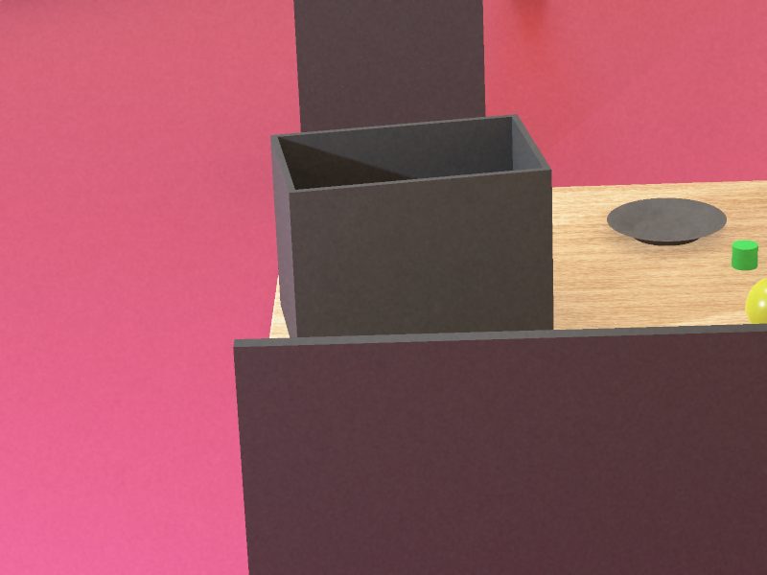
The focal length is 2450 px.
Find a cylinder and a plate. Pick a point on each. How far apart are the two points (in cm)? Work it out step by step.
Cylinder: pixel (744, 255), depth ≈ 304.3 cm
Plate: pixel (666, 220), depth ≈ 320.6 cm
Difference across the image ≈ 9.1 cm
Depth difference = 320.6 - 304.3 = 16.3 cm
Straight-line distance = sqrt(difference across the image^2 + depth difference^2) = sqrt(9.1^2 + 16.3^2) = 18.7 cm
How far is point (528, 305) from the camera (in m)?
2.839
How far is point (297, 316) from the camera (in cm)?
280.2
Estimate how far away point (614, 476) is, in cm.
260.7
